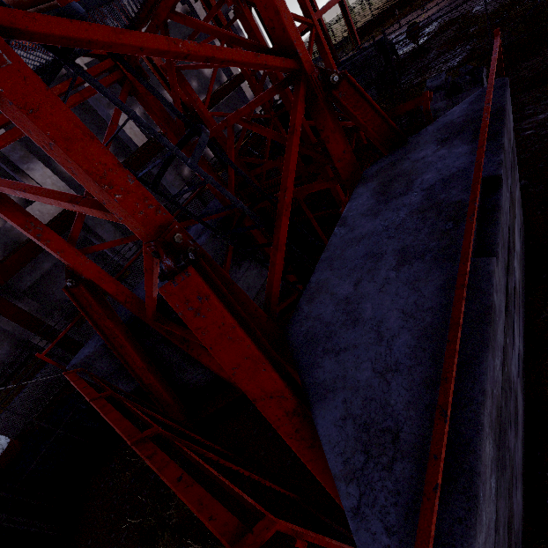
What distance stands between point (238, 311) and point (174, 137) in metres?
3.60

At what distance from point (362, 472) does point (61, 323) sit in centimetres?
1209

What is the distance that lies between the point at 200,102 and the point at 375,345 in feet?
24.4

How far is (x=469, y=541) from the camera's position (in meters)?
0.99

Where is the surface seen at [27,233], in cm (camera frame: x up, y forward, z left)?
(43, 303, 263)

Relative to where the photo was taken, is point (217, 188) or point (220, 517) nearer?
point (220, 517)

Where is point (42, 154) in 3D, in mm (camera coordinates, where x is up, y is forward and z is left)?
(5554, 13222, 10768)

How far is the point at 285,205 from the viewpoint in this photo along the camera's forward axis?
8.27ft

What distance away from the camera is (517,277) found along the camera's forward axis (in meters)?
2.81

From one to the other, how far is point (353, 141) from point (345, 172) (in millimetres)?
5192

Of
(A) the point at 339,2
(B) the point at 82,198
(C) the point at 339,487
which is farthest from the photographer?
(A) the point at 339,2

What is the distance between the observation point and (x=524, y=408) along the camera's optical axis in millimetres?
2854

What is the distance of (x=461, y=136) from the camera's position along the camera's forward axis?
270cm

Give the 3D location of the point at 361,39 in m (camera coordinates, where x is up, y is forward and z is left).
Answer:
(21.53, 25.83, -8.07)

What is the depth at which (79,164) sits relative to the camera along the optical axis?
54.2 inches

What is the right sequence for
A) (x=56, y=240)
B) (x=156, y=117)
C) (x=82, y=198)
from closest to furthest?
(x=82, y=198)
(x=56, y=240)
(x=156, y=117)

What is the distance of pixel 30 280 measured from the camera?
969cm

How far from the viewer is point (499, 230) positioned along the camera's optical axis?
6.17ft

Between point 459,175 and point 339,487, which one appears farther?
point 459,175

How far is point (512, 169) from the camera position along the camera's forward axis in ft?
9.30

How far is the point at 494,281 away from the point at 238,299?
5.19 feet

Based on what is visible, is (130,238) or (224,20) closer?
(130,238)

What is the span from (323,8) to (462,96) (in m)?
15.2
